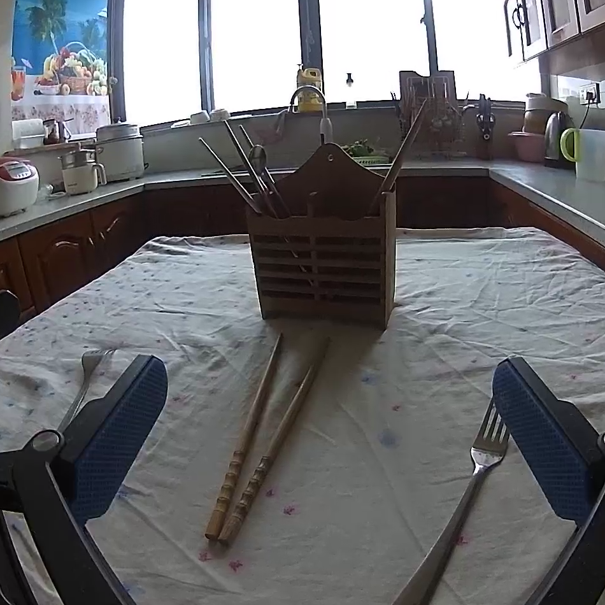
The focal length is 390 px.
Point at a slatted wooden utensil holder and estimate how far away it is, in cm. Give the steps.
Pixel: (320, 265)
Endpoints: (319, 318), (322, 146)
Apparent span = sqrt((322 - 319)^2 + (318 - 146)^2) = 172 px
True span: about 19.1 cm
Distance = focal length * true span / apparent span = 390 * 19.1 / 172 = 43.3 cm
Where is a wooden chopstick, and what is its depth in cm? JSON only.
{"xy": [246, 437], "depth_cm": 24.8}
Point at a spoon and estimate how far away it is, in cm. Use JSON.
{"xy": [90, 360], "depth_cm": 32.3}
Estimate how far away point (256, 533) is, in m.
0.172
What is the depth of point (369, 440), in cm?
24.5
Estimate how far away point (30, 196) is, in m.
1.160
